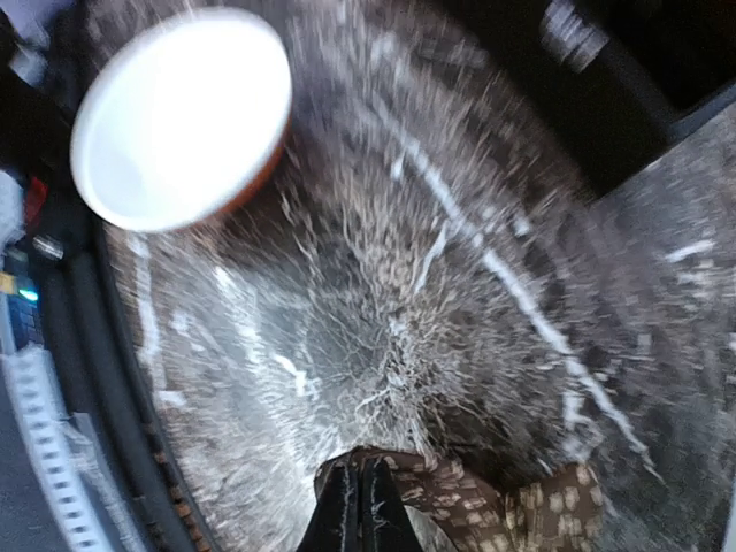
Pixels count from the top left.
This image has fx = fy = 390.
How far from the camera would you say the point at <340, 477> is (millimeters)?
Roughly 81 millimeters from the viewpoint.
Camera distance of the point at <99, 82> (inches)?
Its depth is about 6.3 inches.
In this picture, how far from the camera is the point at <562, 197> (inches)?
Its depth is about 7.4 inches.
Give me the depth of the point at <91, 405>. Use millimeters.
194 millimeters.
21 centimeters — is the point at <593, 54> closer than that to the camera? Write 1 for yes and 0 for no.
1
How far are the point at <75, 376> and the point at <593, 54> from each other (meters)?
My estimate is 0.325 meters.
